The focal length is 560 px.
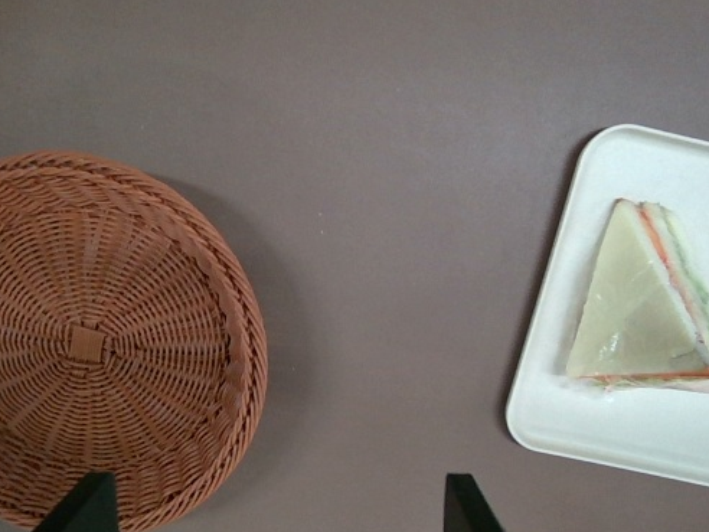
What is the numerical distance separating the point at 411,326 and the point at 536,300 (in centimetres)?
10.3

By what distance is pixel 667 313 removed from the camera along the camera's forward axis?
379 mm

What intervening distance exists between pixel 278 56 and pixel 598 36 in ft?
0.781

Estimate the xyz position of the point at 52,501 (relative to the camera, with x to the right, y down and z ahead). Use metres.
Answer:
(-0.243, 0.189, 0.426)

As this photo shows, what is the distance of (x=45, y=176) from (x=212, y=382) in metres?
0.195

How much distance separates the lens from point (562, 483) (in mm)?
477

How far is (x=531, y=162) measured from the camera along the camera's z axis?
443 millimetres

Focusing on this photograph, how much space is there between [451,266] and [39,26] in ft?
1.185

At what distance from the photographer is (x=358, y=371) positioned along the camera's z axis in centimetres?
45.8

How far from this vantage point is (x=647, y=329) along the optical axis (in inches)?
15.43

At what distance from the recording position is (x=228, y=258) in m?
0.381

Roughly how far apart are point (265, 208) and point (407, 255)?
0.385ft

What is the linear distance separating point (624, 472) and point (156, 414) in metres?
0.399

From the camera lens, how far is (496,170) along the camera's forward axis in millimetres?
442

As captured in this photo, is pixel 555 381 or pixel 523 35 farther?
pixel 555 381

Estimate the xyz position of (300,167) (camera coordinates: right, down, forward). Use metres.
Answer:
(-0.042, -0.075, 0.436)

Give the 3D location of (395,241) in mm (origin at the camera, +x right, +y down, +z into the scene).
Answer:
(32, -19, 446)

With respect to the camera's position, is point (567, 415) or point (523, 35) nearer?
point (523, 35)

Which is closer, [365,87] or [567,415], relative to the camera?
[365,87]

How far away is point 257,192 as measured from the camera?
1.432 ft

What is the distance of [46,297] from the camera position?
1.402 ft
